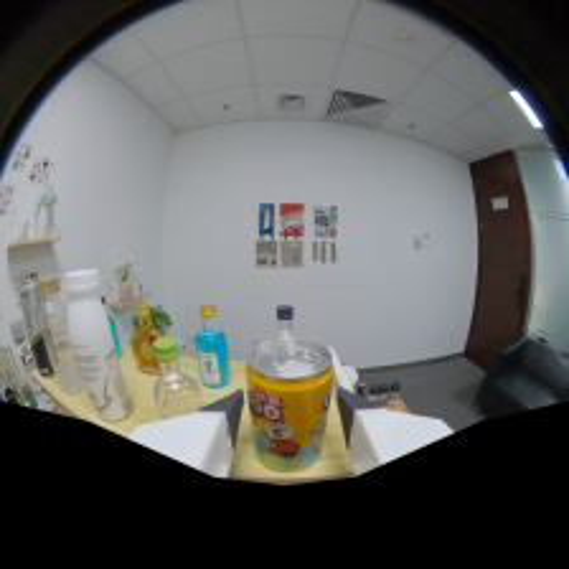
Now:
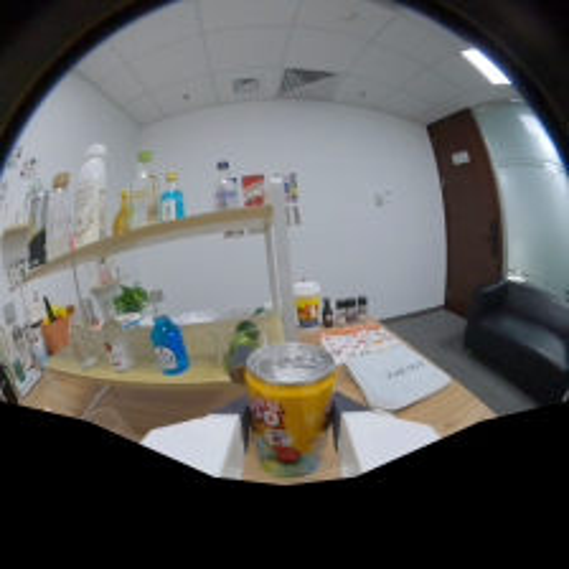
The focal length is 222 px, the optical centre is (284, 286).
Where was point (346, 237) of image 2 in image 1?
[380, 279]
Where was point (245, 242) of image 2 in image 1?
[277, 274]
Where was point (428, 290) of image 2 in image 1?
[451, 336]
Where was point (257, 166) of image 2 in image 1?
[298, 194]
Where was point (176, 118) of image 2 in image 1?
[215, 128]
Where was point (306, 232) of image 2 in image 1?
[341, 270]
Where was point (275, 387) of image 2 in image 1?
moved
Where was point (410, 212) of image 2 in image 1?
[446, 257]
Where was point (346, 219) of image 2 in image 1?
[383, 261]
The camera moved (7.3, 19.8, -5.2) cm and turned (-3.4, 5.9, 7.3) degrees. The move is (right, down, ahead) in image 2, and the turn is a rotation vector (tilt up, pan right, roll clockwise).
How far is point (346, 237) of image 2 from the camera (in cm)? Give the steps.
Same point in image 1: (380, 279)
Lens distortion: too large to triangulate
Depth by eye ≈ 208.8 cm
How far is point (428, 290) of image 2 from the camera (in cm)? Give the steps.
Same point in image 1: (451, 336)
Lens distortion: too large to triangulate
Depth by eye ≈ 237.1 cm
